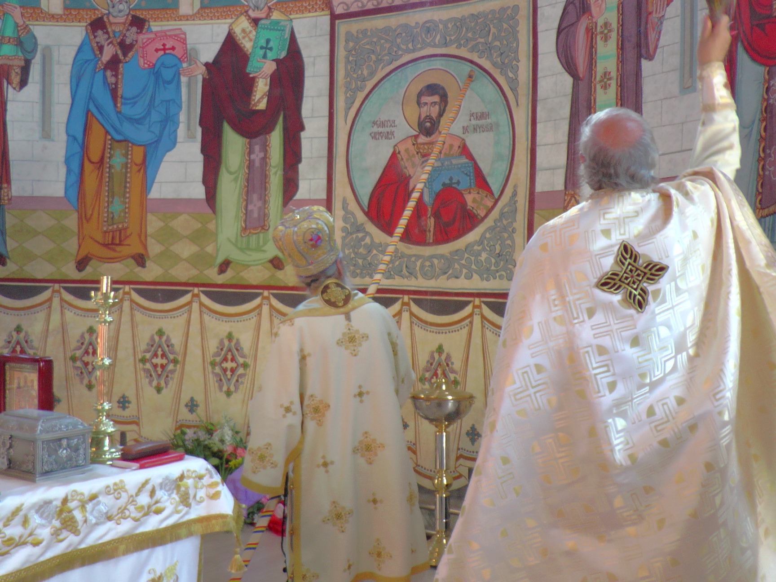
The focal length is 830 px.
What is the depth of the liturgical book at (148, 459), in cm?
250.0
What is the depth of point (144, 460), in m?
2.491
